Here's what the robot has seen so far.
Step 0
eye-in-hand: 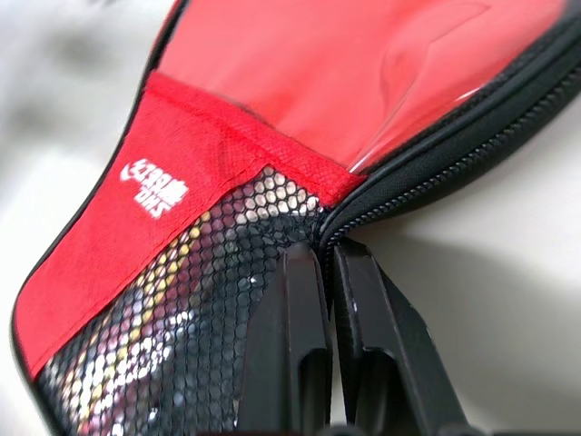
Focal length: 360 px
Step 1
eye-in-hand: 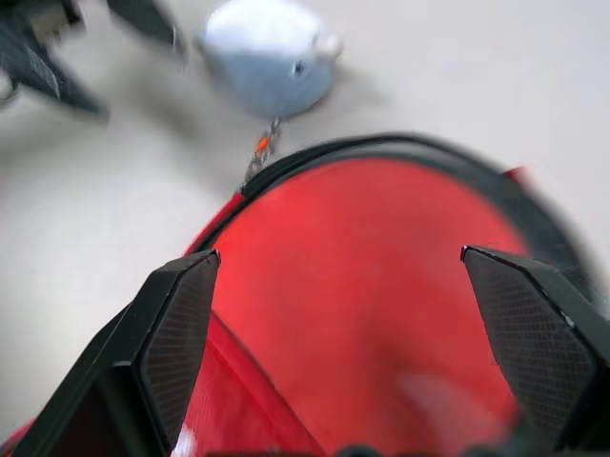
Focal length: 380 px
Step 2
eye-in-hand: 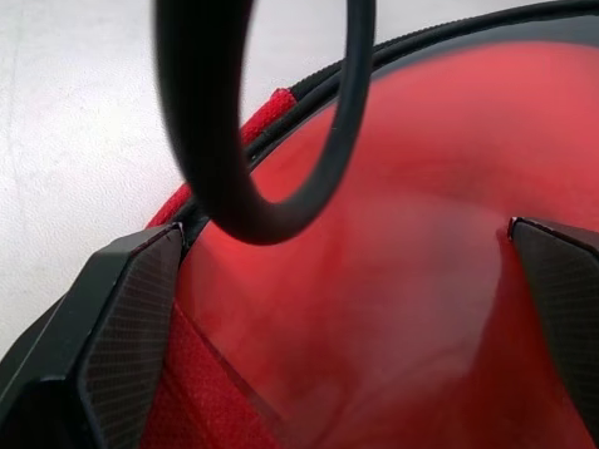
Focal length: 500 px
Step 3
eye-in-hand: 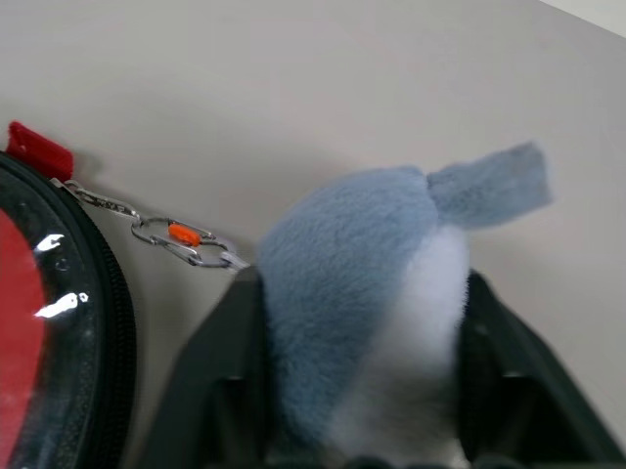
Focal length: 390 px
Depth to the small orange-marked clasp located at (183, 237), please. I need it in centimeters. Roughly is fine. ~13 centimetres
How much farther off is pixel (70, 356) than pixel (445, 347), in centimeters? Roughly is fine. ~3 centimetres
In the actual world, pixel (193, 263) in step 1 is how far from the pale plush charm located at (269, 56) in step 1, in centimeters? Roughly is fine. ~19 centimetres
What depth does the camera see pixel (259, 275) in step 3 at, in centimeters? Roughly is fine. ~8 centimetres
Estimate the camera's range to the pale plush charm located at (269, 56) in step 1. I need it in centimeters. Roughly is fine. ~23 centimetres
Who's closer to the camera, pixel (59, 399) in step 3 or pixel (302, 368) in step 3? Pixel (302, 368) in step 3
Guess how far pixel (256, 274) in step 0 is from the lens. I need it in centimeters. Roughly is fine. ~10 centimetres
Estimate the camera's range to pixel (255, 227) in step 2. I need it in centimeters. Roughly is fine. ~8 centimetres
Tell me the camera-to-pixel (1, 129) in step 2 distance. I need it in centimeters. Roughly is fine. ~13 centimetres
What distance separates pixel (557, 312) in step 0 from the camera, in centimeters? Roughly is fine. ~8 centimetres
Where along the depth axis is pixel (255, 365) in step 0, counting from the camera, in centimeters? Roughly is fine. ~6 centimetres
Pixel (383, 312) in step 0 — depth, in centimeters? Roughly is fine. ~7 centimetres
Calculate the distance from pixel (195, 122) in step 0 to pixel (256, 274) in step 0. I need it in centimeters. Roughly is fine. ~6 centimetres
